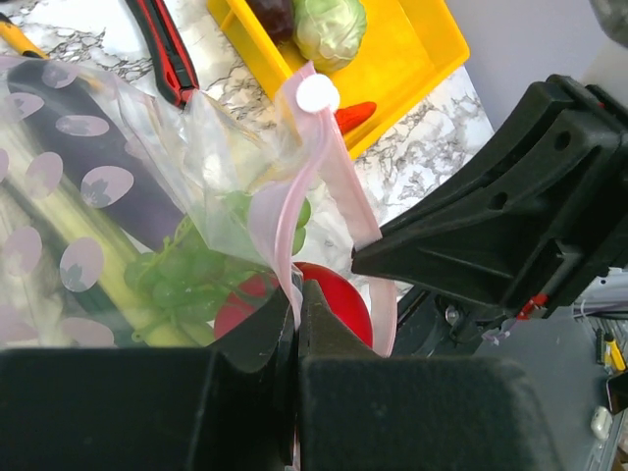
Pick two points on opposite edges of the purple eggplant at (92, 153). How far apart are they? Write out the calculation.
True size: about 4.1 cm
Edges: (65, 174), (120, 132)
Size in pixels = sqrt((120 - 65)^2 + (174 - 132)^2) = 69 px
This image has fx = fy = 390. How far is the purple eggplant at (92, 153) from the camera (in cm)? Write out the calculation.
Distance = focal length * true size / size in pixels = 390 * 4.1 / 69 = 23.2 cm
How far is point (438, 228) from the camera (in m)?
0.182
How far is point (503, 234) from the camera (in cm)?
18.2
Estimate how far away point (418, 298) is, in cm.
54.7
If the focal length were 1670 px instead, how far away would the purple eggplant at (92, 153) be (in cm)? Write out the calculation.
Distance = focal length * true size / size in pixels = 1670 * 4.1 / 69 = 99.2 cm
